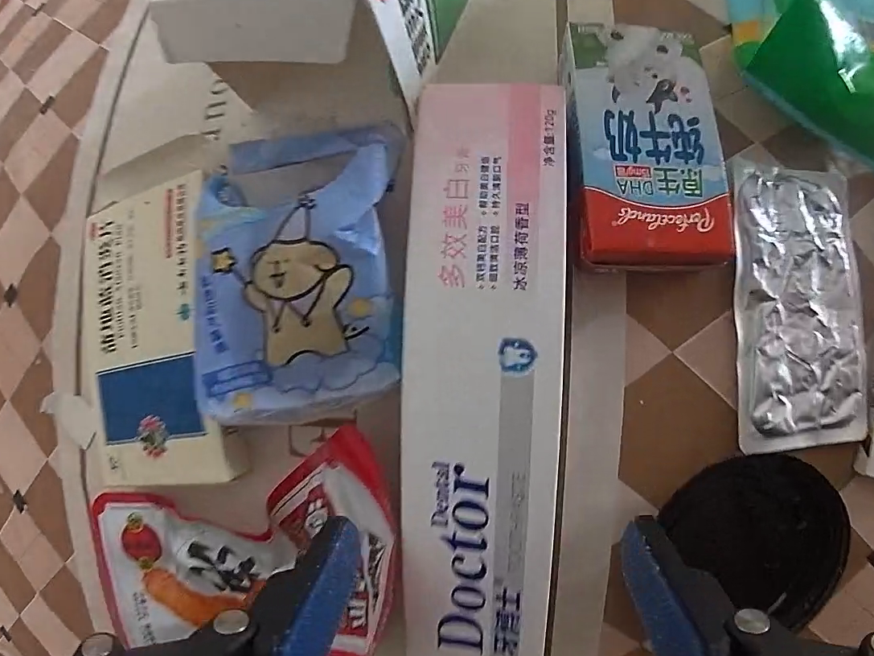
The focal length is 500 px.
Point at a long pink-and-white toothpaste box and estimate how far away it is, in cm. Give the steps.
Pixel: (478, 370)
Opposite edges: (402, 394), (564, 397)
Size in pixels = √((564 − 402)² + (397 − 394)²) = 162 px
Physical size ≈ 5.0 cm
Depth = focal length × physical size / size in pixels = 500 × 5.0 / 162 = 15.4 cm
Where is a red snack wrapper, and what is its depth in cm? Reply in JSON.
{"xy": [188, 563], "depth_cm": 17.5}
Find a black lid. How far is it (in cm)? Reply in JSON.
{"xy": [767, 539], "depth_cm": 17.3}
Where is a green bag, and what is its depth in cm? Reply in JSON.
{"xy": [823, 32], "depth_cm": 11.5}
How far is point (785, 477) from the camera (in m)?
0.17
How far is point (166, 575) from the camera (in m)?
0.18
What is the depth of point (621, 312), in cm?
18.1
